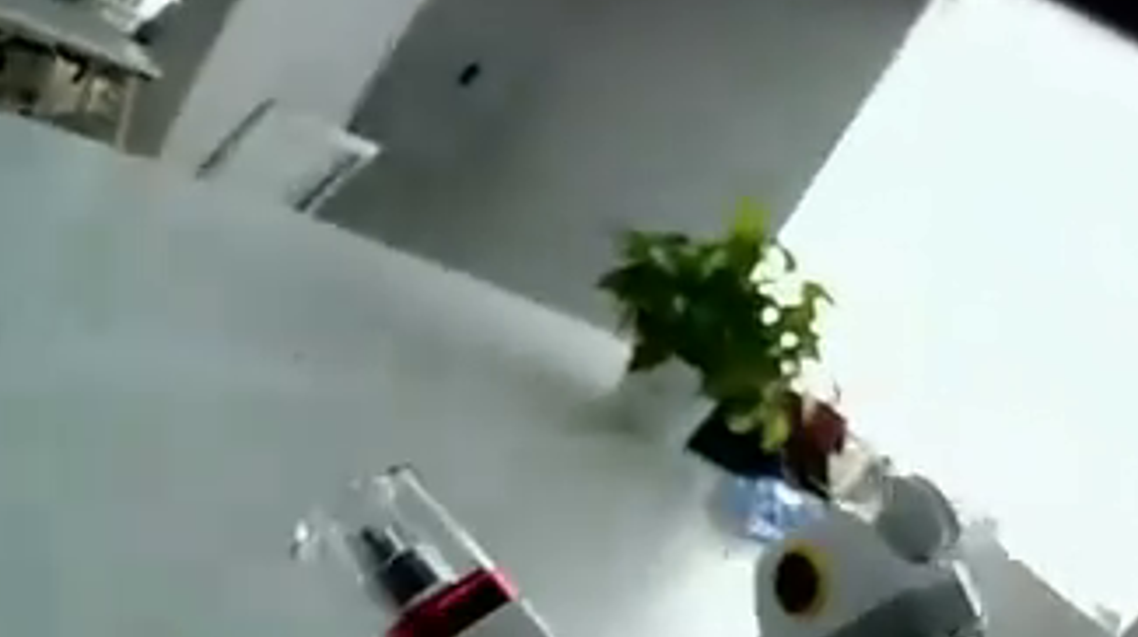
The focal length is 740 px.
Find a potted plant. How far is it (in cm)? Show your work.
Location: (719, 313)
Edge pixels: (702, 239), (747, 437)
Size in the image = √((747 - 702)² + (437 - 239)²) = 203 px
Physical size ≈ 29.7 cm
Distance = focal length · physical size / size in the image = 740 · 29.7 / 203 = 108.3 cm
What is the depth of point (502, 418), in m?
0.773
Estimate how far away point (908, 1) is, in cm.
213.1
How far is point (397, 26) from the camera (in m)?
2.510
